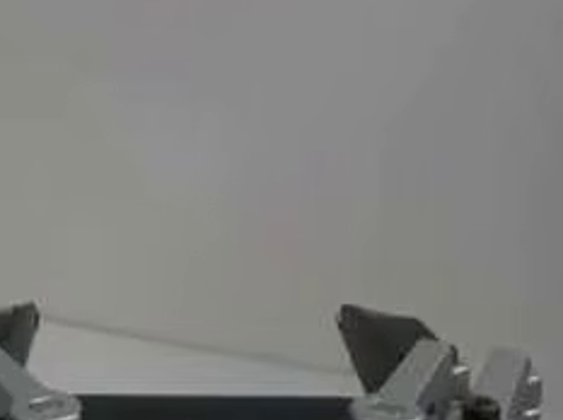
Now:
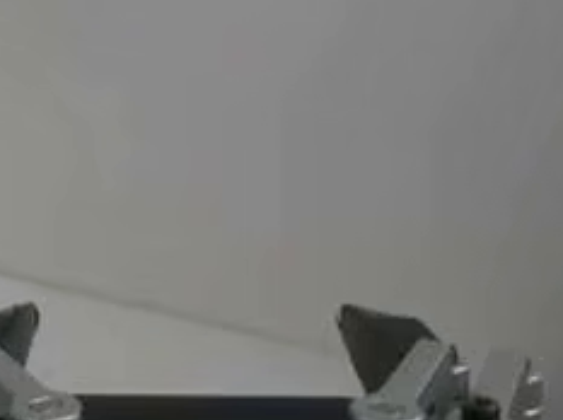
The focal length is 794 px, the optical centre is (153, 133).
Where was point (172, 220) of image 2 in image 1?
[285, 271]
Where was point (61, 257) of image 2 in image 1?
[179, 313]
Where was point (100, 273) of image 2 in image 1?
[218, 327]
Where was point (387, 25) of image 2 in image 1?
[483, 67]
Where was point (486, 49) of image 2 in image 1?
out of view
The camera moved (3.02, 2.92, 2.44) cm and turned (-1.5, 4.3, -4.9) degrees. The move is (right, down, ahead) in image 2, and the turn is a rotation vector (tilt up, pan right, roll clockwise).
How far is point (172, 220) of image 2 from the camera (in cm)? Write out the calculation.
In image 1: (285, 271)
Lens distortion: small
Corrected for the turn = (285, 271) rotated by (1.5, -4.3, 4.9) degrees = (213, 257)
Parallax in x = 213 − 172 = 41 px
Pixels from centre = 213 − 153 = 60 px
Depth = (focal length × move right − pixels from centre × move ahead) ÷ parallax = (794 × 3.02 − 60 × 2.44) ÷ 41 = (2397.88 − 146.4) ÷ 41 = 2251.48 ÷ 41 = 54.9 cm
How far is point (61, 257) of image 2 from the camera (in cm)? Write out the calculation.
In image 1: (179, 313)
Lens distortion: small
Corrected for the turn = (179, 313) rotated by (1.5, -4.3, 4.9) degrees = (105, 290)
Parallax in x = 105 − 61 = 44 px
Pixels from centre = 105 − 153 = -48 px
Depth = (focal length × move right − pixels from centre × move ahead) ÷ parallax = (794 × 3.02 − (-48) × 2.44) ÷ 44 = (2397.88 − (-117.12)) ÷ 44 = 2515 ÷ 44 = 57.2 cm
